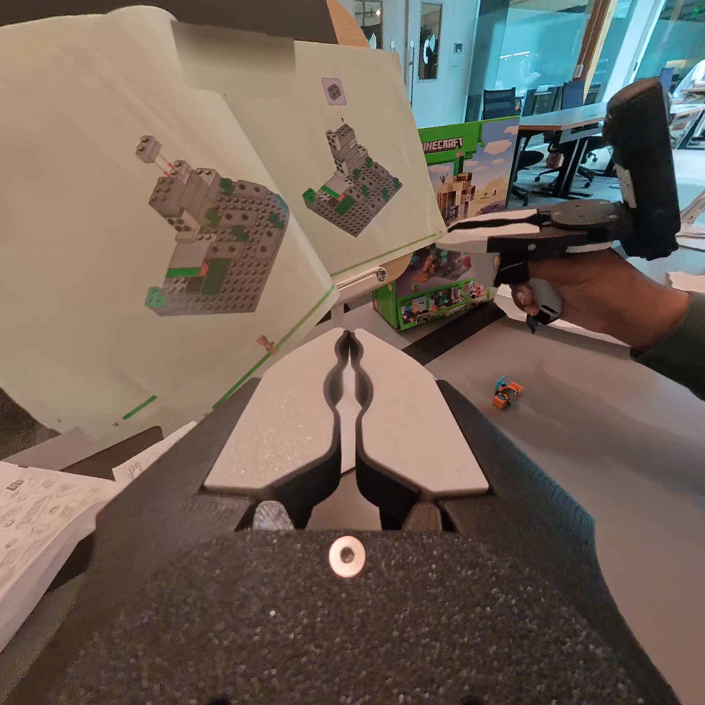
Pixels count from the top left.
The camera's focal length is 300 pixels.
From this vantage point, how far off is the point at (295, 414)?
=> 0.082 metres
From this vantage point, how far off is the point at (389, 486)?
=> 0.068 metres
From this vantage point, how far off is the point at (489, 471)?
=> 0.068 metres
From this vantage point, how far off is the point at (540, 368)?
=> 0.404 metres
